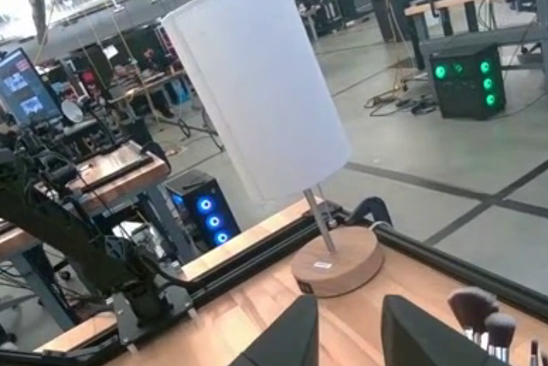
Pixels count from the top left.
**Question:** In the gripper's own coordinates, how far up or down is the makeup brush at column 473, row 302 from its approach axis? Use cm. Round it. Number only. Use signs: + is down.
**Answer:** 12

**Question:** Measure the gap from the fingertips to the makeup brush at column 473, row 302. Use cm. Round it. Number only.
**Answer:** 30

